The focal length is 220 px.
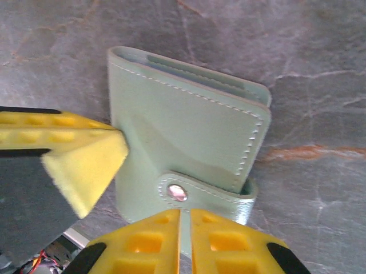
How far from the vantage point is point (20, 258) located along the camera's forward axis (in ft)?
0.301

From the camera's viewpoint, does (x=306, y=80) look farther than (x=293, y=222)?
No

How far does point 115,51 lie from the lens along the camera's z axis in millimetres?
102

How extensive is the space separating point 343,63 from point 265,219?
0.078 meters

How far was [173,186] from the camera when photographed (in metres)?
0.104

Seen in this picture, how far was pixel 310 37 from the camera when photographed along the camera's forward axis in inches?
2.80

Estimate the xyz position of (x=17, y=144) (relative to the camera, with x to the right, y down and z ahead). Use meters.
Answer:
(-0.065, 0.004, 0.085)

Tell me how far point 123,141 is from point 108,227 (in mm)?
135

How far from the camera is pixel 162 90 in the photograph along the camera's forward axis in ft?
0.286

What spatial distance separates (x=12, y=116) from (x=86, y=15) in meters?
0.062

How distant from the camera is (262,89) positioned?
8.4cm

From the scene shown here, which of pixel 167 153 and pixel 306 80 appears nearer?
pixel 306 80

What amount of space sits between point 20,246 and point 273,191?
10.9 cm

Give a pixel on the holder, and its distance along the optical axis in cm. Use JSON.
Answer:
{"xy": [183, 131], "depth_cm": 9.1}

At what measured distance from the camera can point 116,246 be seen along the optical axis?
0.062 metres

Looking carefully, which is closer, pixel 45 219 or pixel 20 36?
pixel 45 219

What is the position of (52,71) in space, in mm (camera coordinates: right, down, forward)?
(-89, -43, 149)

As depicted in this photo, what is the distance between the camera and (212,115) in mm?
81
